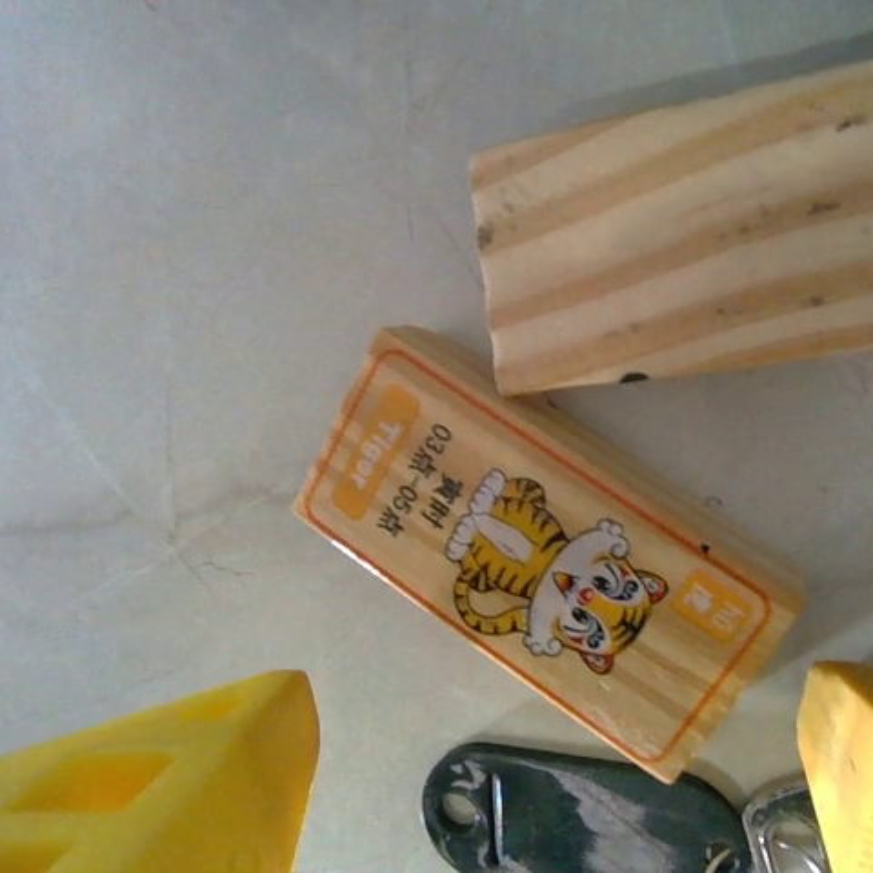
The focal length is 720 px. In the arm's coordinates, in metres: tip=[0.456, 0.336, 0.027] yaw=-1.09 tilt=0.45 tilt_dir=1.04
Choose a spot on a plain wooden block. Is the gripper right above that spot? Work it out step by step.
Plain wooden block: at (770, 211)
Going straight down, the gripper lands at: (555, 708)
Gap right in the image ≈ 0.026 m
Gap up in the image ≈ 0.060 m
Image right, in the arm's axes = (cos(yaw), sin(yaw)) = (cos(-1.09), sin(-1.09)) = (0.462, -0.887)
Image up, in the arm's axes = (-sin(yaw), cos(yaw)) = (0.887, 0.462)
Move = gap right * image right + gap up * image up = 0.026 * (0.462, -0.887) + 0.060 * (0.887, 0.462) = (0.065, 0.005) m
Goal = tip + move = (0.456, 0.336) + (0.065, 0.005) = (0.521, 0.341) m
Distance to move = sqrt(0.065^2 + 0.005^2) = 0.065 m
Lined up (within 0.02 m)? 0.065 >= 0.02, so no
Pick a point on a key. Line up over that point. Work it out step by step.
Key: at (571, 822)
Going straight down, the gripper lands at: (555, 708)
Gap right in the image ≈ 0.000 m
Gap up in the image ≈ -0.020 m
Image right, in the arm's axes = (cos(yaw), sin(yaw)) = (cos(-1.09), sin(-1.09)) = (0.462, -0.887)
Image up, in the arm's axes = (-sin(yaw), cos(yaw)) = (0.887, 0.462)
Move = gap right * image right + gap up * image up = 0.000 * (0.462, -0.887) + (-0.020) * (0.887, 0.462) = (-0.018, -0.009) m
Goal = tip + move = (0.456, 0.336) + (-0.018, -0.009) = (0.438, 0.327) m
Distance to move = sqrt((-0.018)^2 + (-0.009)^2) = 0.02012 m
Lined up before moving (within 0.02 m)? 0.02012 >= 0.02, so no
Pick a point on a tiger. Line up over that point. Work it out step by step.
Tiger: at (544, 564)
Going straight down, the gripper lands at: (555, 708)
Gap right in the image ≈ 0.000 m
Gap up in the image ≈ 0.021 m
Image right, in the arm's axes = (cos(yaw), sin(yaw)) = (cos(-1.09), sin(-1.09)) = (0.462, -0.887)
Image up, in the arm's axes = (-sin(yaw), cos(yaw)) = (0.887, 0.462)
Move = gap right * image right + gap up * image up = 0.000 * (0.462, -0.887) + 0.021 * (0.887, 0.462) = (0.019, 0.010) m
Goal = tip + move = (0.456, 0.336) + (0.019, 0.010) = (0.475, 0.346) m
Distance to move = sqrt(0.019^2 + 0.010^2) = 0.021 m
Lined up before moving (within 0.02 m)? 0.021 >= 0.02, so no
